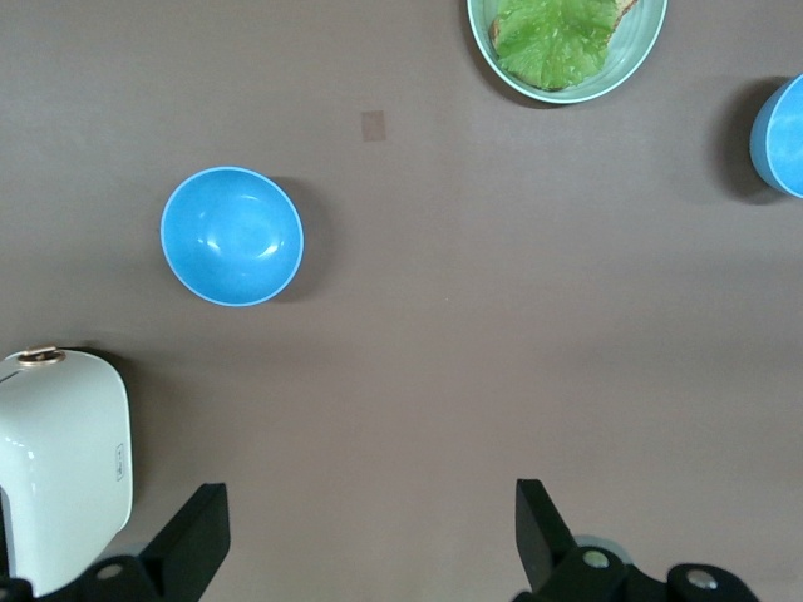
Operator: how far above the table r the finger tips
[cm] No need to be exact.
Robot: The drop is 39 centimetres.
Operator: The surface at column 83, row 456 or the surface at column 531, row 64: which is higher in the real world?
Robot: The surface at column 83, row 456 is higher.
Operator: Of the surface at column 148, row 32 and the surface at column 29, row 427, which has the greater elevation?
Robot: It's the surface at column 29, row 427.
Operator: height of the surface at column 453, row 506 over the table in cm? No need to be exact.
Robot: It's 0 centimetres up.
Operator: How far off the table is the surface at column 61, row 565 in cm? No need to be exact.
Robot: It's 13 centimetres up.
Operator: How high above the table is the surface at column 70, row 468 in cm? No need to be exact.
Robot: It's 12 centimetres up.
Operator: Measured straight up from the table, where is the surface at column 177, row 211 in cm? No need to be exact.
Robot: Its height is 5 centimetres.
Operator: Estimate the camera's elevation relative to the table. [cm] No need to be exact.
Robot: The camera is at 54 centimetres.
